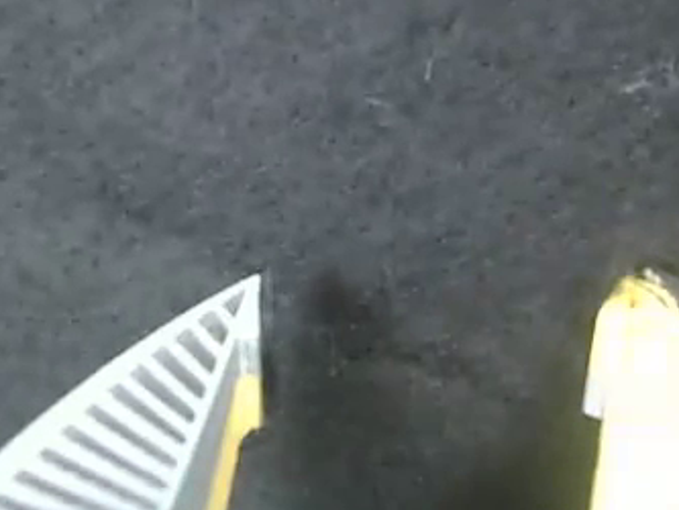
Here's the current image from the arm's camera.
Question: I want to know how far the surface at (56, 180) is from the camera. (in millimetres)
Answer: 129 mm

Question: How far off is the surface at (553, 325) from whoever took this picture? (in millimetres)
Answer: 128 mm

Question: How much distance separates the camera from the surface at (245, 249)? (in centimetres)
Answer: 12.9 cm

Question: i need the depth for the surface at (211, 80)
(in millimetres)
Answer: 125 mm

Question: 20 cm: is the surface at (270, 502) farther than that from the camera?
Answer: No

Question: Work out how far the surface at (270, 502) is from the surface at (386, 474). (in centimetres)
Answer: 1.7 cm

